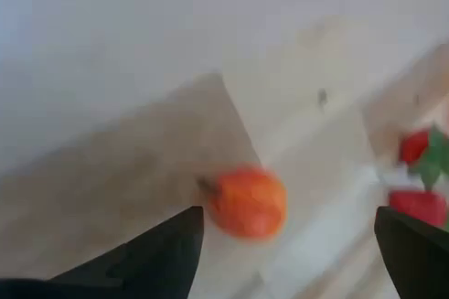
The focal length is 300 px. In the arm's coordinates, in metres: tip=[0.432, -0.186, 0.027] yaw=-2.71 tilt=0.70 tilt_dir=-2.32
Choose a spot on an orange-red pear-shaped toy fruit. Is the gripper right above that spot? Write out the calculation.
Orange-red pear-shaped toy fruit: at (246, 192)
Where the gripper would land: (283, 215)
Error right in the image: about -0.017 m
Error up in the image: about 0.011 m
Image right, in the arm's axes = (cos(yaw), sin(yaw)) = (cos(-2.71), sin(-2.71)) = (-0.908, -0.418)
Image up, in the arm's axes = (-sin(yaw), cos(yaw)) = (0.418, -0.908)
Move = error right * image right + error up * image up = -0.017 * (-0.908, -0.418) + 0.011 * (0.418, -0.908) = (0.020, -0.003) m
Goal = tip + move = (0.432, -0.186) + (0.020, -0.003) = (0.452, -0.189) m
Length of the move = sqrt(0.020^2 + (-0.003)^2) = 0.02022 m
Lined up (within 0.02 m)? 0.02022 >= 0.02, so no
